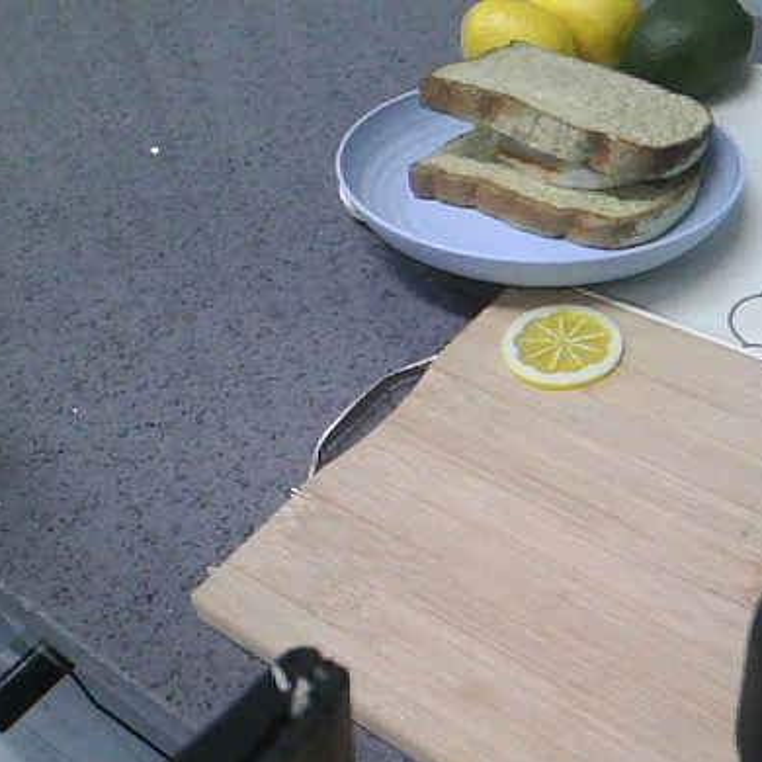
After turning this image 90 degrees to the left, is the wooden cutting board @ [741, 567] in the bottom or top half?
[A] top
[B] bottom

A

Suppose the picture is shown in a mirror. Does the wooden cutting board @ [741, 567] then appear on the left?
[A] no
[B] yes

B

